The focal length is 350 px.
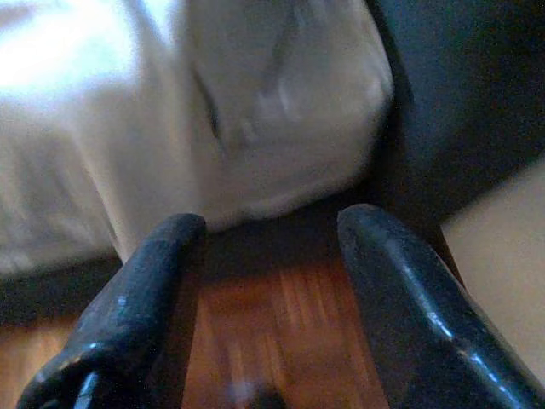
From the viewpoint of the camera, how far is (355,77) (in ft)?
1.163

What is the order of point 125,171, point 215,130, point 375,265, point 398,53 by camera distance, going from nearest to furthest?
point 375,265, point 125,171, point 215,130, point 398,53

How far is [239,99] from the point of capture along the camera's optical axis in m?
0.297

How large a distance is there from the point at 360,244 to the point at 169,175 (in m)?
0.181

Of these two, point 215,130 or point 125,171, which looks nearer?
point 125,171

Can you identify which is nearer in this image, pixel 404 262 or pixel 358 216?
pixel 404 262

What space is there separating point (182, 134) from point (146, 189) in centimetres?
4.5

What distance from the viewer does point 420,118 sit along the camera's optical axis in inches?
13.59

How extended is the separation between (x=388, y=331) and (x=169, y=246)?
5.0 cm

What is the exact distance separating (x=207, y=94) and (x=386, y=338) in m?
0.221

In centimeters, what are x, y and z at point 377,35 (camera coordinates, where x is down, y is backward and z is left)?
(-17.8, -36.3, -11.6)

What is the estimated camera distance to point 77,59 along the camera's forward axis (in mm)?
204

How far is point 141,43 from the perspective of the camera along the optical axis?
0.201m

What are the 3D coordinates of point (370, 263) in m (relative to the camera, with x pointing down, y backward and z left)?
(0.014, -0.081, -0.024)

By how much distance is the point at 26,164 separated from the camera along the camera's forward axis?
0.249 meters

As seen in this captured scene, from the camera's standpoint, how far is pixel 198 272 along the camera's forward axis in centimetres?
8.6

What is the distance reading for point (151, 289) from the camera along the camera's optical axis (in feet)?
0.201

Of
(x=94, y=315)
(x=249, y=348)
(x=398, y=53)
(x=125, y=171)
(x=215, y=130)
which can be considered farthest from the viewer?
(x=249, y=348)

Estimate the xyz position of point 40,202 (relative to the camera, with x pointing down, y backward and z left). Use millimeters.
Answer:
(0, -286, 191)

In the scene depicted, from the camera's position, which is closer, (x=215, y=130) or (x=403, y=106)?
(x=215, y=130)

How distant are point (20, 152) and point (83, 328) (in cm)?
23.8

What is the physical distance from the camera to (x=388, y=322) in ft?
0.238

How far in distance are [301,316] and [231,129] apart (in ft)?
1.776
